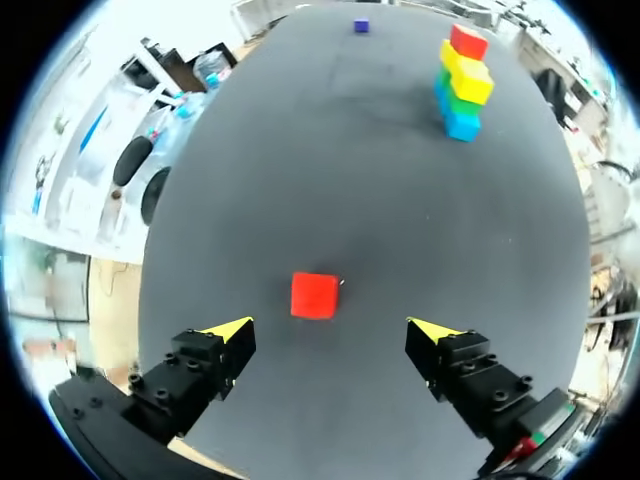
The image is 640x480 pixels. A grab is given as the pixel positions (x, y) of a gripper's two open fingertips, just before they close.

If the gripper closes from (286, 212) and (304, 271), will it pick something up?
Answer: No

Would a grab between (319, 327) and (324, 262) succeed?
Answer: Yes

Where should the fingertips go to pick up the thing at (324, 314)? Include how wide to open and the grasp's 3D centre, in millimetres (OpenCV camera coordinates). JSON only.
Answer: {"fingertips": [[287, 292], [351, 296]], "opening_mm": 53, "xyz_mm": [-9, 41, 168]}

